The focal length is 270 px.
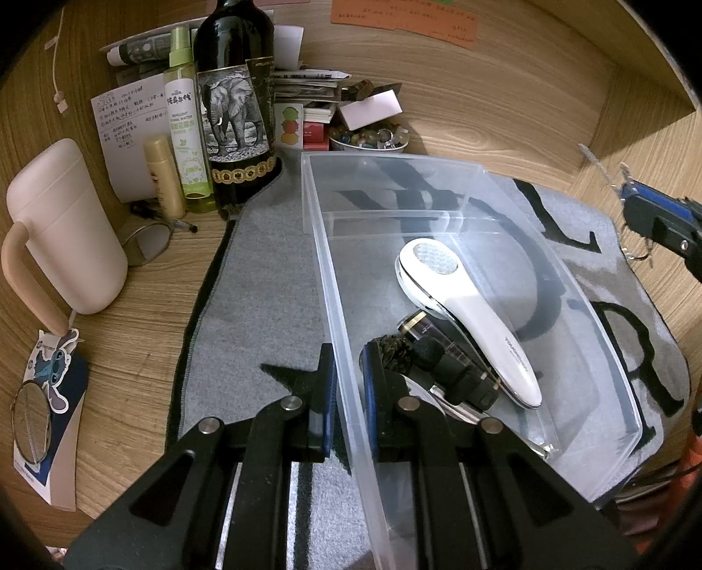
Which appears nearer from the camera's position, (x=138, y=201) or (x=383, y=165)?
(x=383, y=165)

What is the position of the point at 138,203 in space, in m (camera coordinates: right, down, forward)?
(-0.276, -0.109, 0.259)

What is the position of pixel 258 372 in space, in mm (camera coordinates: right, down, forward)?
(-58, 55, 157)

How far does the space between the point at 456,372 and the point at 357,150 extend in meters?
0.26

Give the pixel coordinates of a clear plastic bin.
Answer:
[438, 185]

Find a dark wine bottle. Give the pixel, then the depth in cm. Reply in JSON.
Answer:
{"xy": [234, 100], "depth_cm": 16.1}

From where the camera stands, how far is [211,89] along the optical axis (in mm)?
147

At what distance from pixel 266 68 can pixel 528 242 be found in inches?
9.82

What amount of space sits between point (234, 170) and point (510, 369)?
26.8 centimetres

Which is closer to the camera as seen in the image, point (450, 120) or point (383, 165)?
point (383, 165)

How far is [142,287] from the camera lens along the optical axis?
0.645 ft

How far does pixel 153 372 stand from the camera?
6.00 inches

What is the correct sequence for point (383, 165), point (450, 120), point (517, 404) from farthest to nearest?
point (450, 120), point (383, 165), point (517, 404)

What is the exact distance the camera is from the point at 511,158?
38.3cm

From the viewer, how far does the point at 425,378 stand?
147 mm

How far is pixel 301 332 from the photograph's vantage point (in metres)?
0.18

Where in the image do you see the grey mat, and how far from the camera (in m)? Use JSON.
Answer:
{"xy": [263, 271], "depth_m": 0.206}

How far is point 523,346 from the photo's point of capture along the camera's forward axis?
0.601 ft

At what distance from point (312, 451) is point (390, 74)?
16.48 inches

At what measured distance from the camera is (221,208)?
0.801ft
